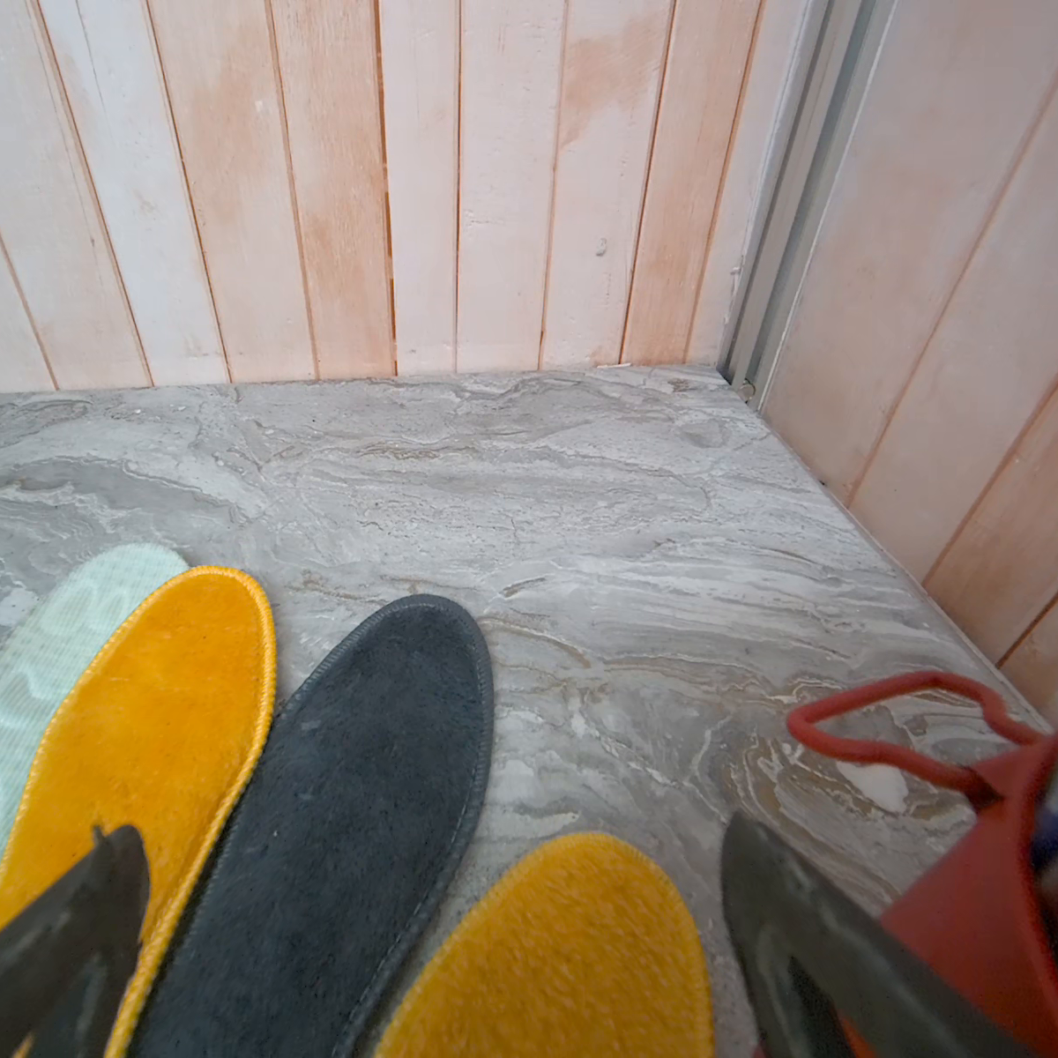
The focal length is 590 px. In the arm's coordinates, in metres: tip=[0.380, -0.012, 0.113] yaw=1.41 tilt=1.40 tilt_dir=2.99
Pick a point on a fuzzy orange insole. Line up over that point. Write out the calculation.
Fuzzy orange insole: pixel (156, 733)
Spot straight below the gripper: below the image
Gap right in the image ≈ -0.113 m
Gap up in the image ≈ 0.088 m
Image right, in the arm's axes = (cos(yaw), sin(yaw)) = (cos(1.41), sin(1.41)) = (0.160, 0.987)
Image up, in the arm's axes = (-sin(yaw), cos(yaw)) = (-0.987, 0.160)
Move = gap right × image right + gap up × image up = -0.113 × (0.160, 0.987) + 0.088 × (-0.987, 0.160) = (-0.105, -0.097) m
Goal = tip + move = (0.380, -0.012) + (-0.105, -0.097) = (0.275, -0.109) m
Length of the move = √((-0.105)² + (-0.097)²) = 0.143 m
Lined up to begin with (within 0.02 m)? 0.143 ≥ 0.02, so no
